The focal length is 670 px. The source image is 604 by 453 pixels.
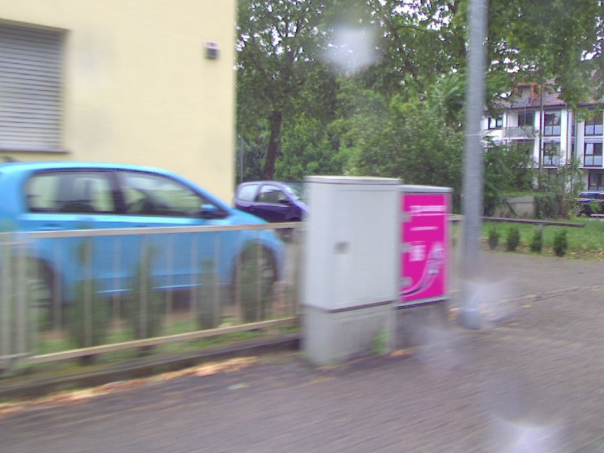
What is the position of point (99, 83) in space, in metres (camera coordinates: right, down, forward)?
(-2.63, -1.80, 8.64)

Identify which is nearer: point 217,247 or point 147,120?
point 217,247

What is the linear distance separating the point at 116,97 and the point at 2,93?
136 centimetres

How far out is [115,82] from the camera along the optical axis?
879 cm

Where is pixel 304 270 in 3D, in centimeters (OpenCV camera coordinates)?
(2, 33, 539)

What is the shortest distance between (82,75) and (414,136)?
39.4ft

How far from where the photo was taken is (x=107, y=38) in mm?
8695

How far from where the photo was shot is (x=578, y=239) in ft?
44.3

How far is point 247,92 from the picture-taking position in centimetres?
3719

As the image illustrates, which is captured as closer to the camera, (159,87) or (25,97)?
(25,97)

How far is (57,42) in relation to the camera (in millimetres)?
8525

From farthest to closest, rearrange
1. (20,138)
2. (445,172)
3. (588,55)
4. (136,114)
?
(588,55) > (445,172) > (136,114) > (20,138)

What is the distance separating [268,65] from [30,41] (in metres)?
28.2

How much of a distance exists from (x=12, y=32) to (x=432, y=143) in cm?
1399

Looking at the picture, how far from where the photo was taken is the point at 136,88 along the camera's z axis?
8985mm

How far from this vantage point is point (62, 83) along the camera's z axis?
856cm

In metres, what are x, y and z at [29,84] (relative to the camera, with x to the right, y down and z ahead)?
(-3.40, -1.72, 8.36)

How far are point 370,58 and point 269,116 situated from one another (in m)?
11.1

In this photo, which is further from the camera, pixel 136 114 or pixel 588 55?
pixel 588 55

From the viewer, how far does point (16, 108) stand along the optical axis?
326 inches

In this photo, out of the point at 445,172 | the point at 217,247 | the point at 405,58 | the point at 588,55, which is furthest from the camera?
the point at 405,58

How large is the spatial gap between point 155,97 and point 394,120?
10558 mm

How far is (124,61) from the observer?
29.1 feet
